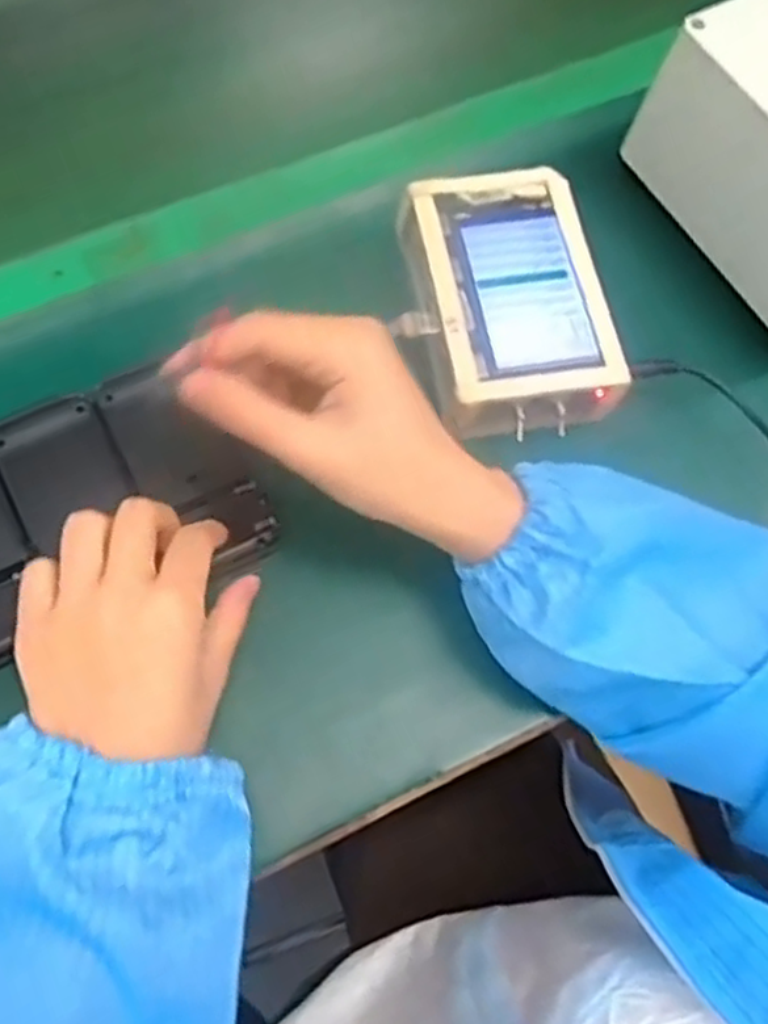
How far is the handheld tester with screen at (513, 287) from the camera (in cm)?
47.6
